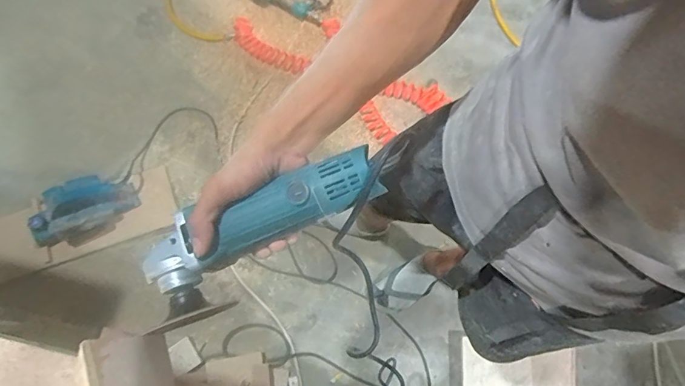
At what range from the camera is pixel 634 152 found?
9.60 inches

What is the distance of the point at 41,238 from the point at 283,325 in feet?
2.474

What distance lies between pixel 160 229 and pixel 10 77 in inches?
33.21

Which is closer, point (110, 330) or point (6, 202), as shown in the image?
point (110, 330)

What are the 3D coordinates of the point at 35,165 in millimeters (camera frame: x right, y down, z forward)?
(-1032, -91, 1497)

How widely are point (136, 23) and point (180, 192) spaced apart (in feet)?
2.217

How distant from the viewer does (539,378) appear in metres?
1.241

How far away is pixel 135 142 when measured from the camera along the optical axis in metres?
1.483

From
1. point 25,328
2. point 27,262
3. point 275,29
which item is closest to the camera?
point 25,328

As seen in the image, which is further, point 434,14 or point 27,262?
point 27,262

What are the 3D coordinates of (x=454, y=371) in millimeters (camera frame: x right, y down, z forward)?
(327, 519, 1295)

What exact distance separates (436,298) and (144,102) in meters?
1.145

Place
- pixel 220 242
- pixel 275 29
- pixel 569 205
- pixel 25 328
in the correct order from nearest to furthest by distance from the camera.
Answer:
pixel 569 205, pixel 220 242, pixel 25 328, pixel 275 29

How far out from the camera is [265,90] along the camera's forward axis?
1.534 meters

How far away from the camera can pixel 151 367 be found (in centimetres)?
39.3

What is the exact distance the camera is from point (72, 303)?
1296mm

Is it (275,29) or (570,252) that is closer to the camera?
(570,252)

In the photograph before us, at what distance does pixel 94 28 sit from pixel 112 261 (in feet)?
2.758

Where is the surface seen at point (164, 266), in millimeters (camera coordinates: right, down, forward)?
(-173, 71, 434)

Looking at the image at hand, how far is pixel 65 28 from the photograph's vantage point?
1.577 metres

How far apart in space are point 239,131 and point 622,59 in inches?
53.76

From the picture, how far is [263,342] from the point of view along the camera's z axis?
1275mm

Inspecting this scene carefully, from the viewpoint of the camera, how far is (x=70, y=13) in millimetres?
1598
